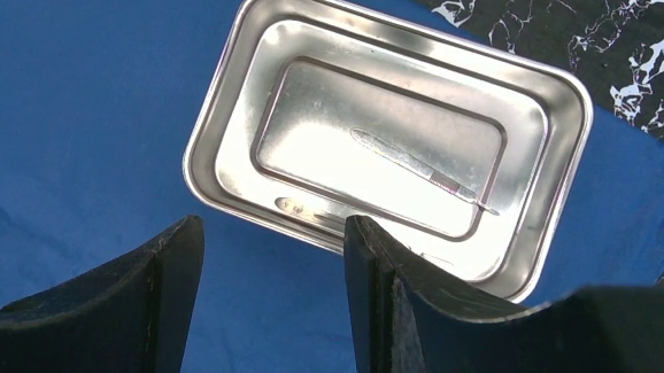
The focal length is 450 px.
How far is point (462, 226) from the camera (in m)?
0.325
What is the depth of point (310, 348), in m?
0.327
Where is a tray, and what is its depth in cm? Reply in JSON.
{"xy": [344, 109], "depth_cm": 33.9}
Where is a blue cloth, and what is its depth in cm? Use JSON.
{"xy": [83, 7], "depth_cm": 36.2}
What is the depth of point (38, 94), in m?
0.361
